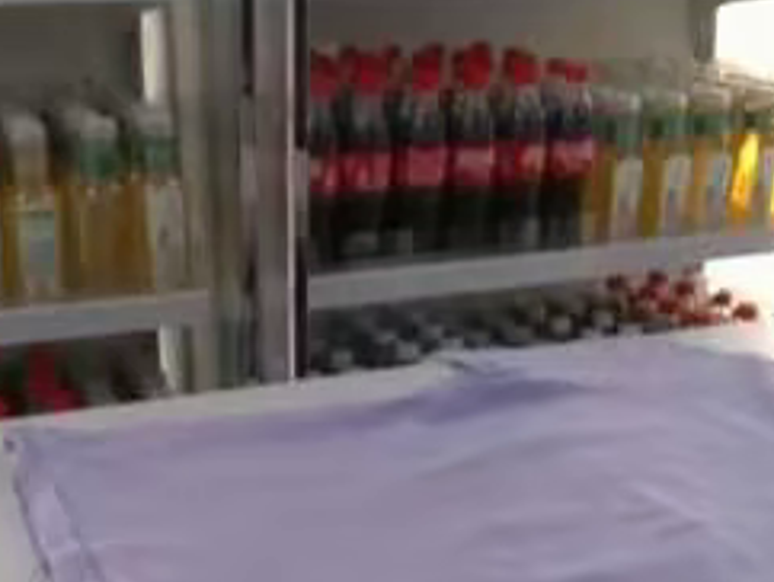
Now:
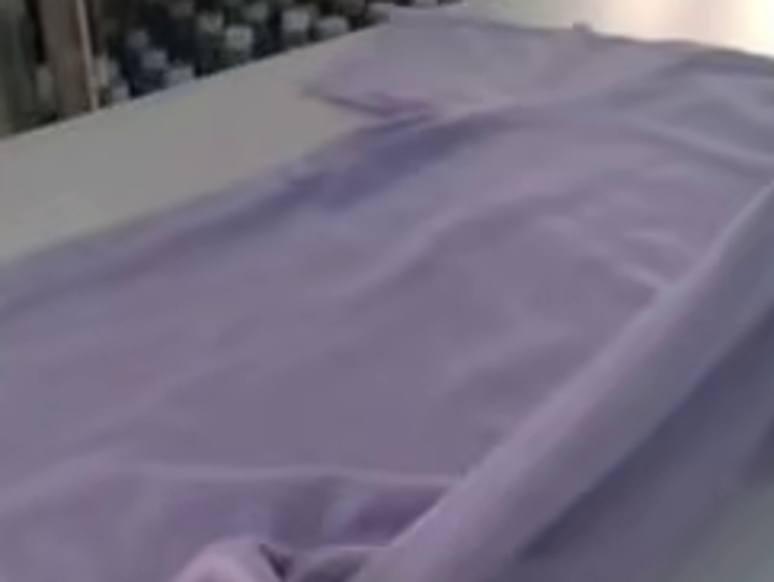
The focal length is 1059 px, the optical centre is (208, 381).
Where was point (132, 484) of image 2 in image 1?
out of view
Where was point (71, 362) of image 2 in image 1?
[206, 551]
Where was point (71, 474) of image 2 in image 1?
out of view
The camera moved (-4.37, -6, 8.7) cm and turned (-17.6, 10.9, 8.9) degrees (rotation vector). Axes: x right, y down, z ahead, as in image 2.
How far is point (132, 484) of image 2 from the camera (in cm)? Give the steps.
In image 1: out of view, so can't triangulate
Depth by eye ≈ 35.6 cm
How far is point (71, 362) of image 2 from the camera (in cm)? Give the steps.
In image 1: (206, 551)
Lens distortion: small
Corrected for the turn = (206, 551) rotated by (17.6, -10.9, -8.9) degrees = (3, 238)
Disparity in y = 238 - 362 = -124 px
Pixels from centre = 238 - 381 = -143 px
Depth = (focal length · move down - pixels from centre · move ahead) / disparity = (1059 · (-6) - (-143) · 8.7) / (-124) = (-6354 - (-1244.1)) / (-124) = -5109.9 / (-124) = 41.2 cm
